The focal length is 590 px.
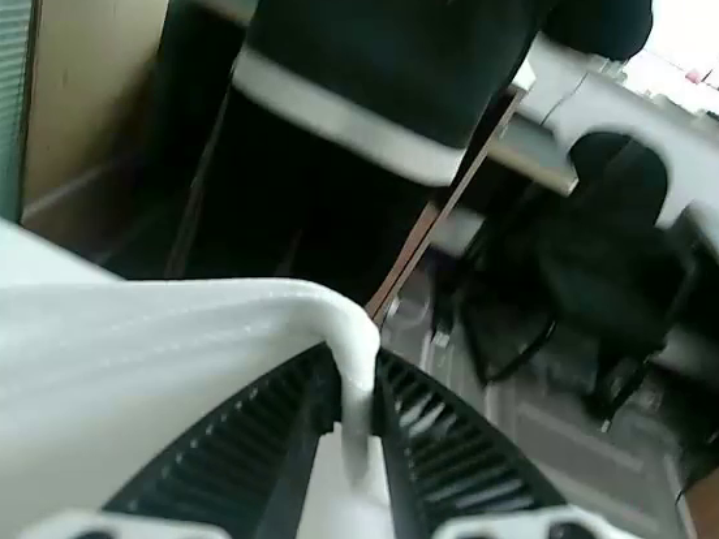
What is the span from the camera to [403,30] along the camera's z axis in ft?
2.52

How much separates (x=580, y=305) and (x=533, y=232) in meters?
0.41

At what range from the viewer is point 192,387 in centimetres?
16.4

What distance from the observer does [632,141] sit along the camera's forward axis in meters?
1.98

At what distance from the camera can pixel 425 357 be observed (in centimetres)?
194.1

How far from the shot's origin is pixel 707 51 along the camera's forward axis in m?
2.08

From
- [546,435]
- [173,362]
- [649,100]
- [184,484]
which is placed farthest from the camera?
[649,100]

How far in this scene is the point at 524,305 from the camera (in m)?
2.30

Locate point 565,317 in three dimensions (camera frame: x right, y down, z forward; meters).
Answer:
(0.625, 0.144, 1.753)

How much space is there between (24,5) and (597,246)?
5.787 ft

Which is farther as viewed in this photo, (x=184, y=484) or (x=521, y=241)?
(x=521, y=241)

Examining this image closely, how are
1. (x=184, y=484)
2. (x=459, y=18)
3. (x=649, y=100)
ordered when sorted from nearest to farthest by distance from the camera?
1. (x=184, y=484)
2. (x=459, y=18)
3. (x=649, y=100)

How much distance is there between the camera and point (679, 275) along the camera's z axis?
191.4 cm

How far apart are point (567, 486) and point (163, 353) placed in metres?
1.78

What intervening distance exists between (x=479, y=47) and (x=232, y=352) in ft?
2.34

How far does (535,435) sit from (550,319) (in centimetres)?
37.5

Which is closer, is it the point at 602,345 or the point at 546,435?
the point at 546,435

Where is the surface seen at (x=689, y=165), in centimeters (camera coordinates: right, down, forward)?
(127.7, -40.1, 222.8)

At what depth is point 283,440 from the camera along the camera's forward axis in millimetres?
100

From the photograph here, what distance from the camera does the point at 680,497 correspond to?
6.125 feet

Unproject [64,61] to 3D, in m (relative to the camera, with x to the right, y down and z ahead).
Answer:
(-0.682, -0.481, 1.398)

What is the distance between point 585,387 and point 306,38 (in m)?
1.79

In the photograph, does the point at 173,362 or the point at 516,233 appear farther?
the point at 516,233
